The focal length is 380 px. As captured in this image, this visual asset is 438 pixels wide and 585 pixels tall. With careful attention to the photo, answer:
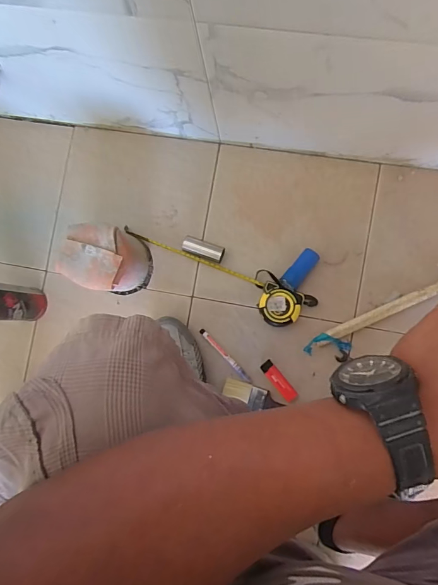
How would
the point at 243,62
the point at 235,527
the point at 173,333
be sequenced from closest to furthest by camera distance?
1. the point at 235,527
2. the point at 243,62
3. the point at 173,333

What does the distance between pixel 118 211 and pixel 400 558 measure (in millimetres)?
683

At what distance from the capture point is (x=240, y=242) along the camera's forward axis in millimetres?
711

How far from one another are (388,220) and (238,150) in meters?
0.306

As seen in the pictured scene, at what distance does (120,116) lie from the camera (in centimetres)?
70.3

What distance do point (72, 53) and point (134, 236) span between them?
293 mm

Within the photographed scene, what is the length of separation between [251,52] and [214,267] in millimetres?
346

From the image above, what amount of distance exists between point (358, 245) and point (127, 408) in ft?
1.862

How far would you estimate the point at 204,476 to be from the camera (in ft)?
0.619

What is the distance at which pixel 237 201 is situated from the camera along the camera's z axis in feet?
2.321

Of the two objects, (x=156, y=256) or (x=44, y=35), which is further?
(x=156, y=256)

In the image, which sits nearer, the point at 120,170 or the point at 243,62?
the point at 243,62

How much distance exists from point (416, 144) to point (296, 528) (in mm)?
667

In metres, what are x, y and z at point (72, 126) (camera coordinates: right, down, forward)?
(-0.286, -0.326, 0.749)

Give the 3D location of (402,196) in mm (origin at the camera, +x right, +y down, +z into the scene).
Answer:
(330, -173, 686)

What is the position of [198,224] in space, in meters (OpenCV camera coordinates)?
(-0.040, -0.132, 0.739)

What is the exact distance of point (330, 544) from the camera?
585 millimetres

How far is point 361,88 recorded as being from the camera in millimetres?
496

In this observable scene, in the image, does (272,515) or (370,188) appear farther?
(370,188)

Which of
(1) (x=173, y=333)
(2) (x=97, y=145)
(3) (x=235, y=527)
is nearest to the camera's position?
(3) (x=235, y=527)

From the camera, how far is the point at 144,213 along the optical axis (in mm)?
740

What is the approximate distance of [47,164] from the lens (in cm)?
76.3

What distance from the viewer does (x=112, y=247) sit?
58.1 cm
